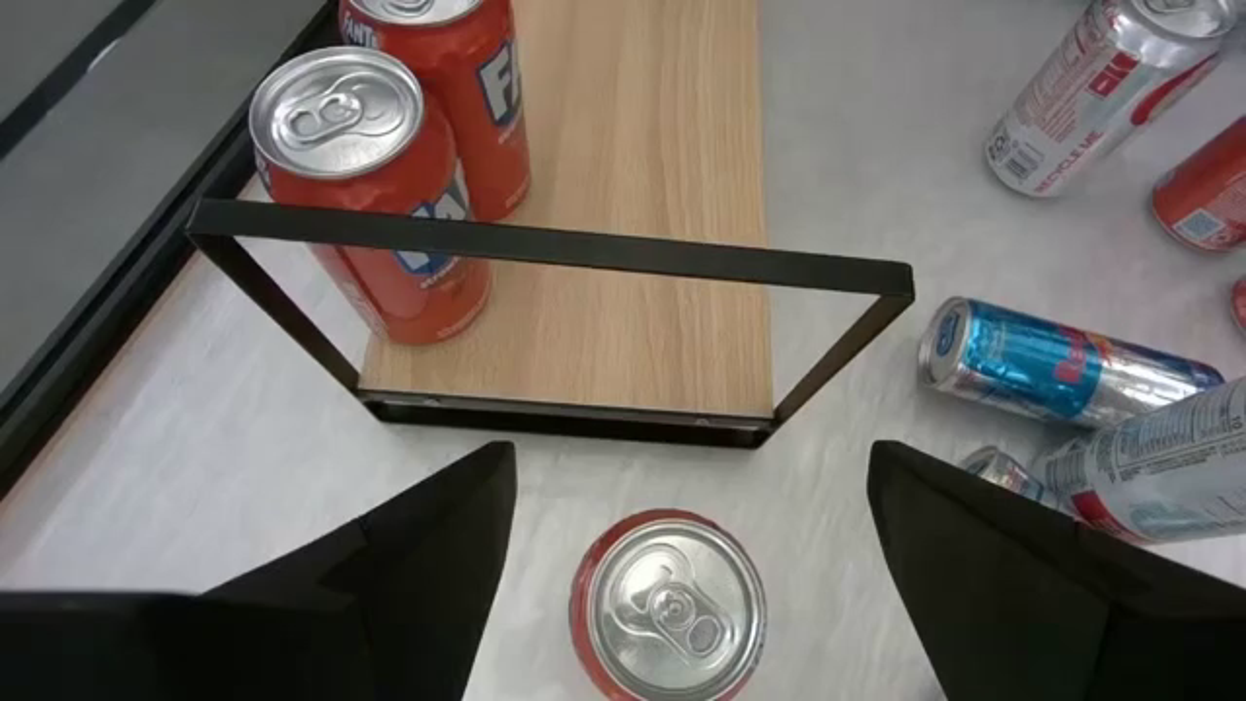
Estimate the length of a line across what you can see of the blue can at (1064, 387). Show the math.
Real span ≈ 4.7 cm
Edge pixels: (1056, 420), (1080, 331)
Apparent span = √((1080 - 1056)² + (420 - 331)²) = 92 px
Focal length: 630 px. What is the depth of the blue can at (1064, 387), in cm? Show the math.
Distance = focal length · real span / apparent span = 630 · 4.7 / 92 = 32.2 cm
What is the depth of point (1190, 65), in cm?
31.4
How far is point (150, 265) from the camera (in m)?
0.344
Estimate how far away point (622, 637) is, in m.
0.188
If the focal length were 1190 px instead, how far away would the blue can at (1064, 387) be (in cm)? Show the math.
Distance = focal length · real span / apparent span = 1190 · 4.7 / 92 = 60.8 cm
